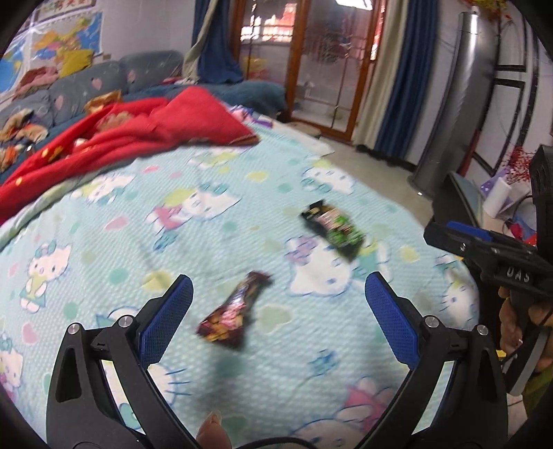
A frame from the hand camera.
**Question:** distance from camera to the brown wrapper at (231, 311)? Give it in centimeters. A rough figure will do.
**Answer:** 15

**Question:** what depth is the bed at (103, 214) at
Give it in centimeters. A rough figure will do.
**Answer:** 22

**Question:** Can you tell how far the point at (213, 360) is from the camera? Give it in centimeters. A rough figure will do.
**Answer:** 13

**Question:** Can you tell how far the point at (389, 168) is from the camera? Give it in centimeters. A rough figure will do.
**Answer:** 179

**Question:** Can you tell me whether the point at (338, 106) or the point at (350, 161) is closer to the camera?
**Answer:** point at (350, 161)

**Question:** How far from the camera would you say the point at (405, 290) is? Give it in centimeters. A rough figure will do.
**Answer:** 19

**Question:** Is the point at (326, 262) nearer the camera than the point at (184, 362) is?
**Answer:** no

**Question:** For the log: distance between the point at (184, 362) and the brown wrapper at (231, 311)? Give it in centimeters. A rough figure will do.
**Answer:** 6

